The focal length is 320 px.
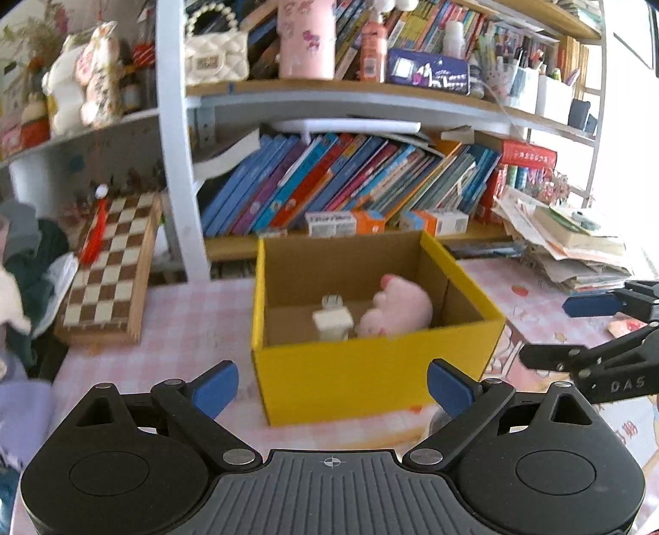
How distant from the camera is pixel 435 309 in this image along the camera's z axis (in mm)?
414

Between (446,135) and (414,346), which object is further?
(446,135)

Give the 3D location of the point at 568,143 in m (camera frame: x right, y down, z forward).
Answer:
(0.677, -0.369, 0.670)

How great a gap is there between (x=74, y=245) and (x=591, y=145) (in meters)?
1.191

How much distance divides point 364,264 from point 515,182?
565mm

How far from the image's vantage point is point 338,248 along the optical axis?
1.441ft

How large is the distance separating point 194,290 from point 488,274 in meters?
0.544

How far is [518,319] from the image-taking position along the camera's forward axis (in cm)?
44.9

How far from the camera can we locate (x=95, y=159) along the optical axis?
0.621 meters

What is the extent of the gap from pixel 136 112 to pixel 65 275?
30.3 centimetres

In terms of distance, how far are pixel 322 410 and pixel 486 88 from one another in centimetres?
60.8

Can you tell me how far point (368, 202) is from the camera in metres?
0.627

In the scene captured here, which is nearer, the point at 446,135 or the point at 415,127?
the point at 415,127

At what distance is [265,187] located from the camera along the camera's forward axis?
567mm

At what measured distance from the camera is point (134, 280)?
398 mm

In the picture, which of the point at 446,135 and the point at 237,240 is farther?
the point at 446,135

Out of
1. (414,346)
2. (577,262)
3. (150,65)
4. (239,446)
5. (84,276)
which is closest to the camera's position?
(239,446)

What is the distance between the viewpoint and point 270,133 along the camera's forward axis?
1.786ft

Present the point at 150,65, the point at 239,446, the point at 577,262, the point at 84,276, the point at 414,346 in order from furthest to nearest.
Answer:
the point at 577,262 → the point at 150,65 → the point at 84,276 → the point at 414,346 → the point at 239,446

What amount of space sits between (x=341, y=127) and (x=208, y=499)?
18.15 inches

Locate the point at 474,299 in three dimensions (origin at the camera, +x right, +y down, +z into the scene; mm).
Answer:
(158, 34, 323)

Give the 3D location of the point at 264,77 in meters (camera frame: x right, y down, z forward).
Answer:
(-0.107, -0.316, 0.453)

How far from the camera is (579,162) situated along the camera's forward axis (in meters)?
0.637
